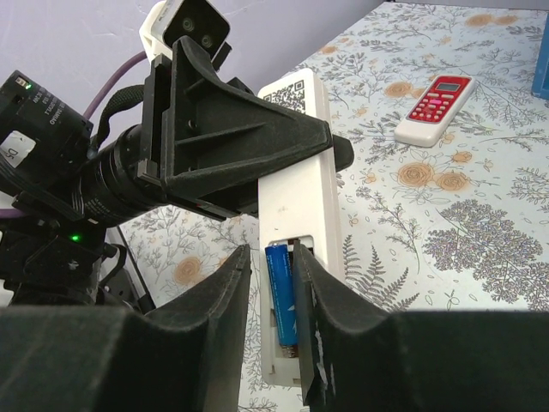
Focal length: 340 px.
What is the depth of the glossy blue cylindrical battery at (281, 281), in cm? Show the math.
True size ≈ 4.1 cm
Edges: (276, 246), (291, 345)
Size in the image = √((291 - 276)² + (345 - 246)²) = 100 px
Distance = focal length × true size / size in the image = 340 × 4.1 / 100 = 13.9 cm
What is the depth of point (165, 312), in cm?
7.6
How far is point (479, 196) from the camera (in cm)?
34.7
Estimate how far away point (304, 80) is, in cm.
16.9
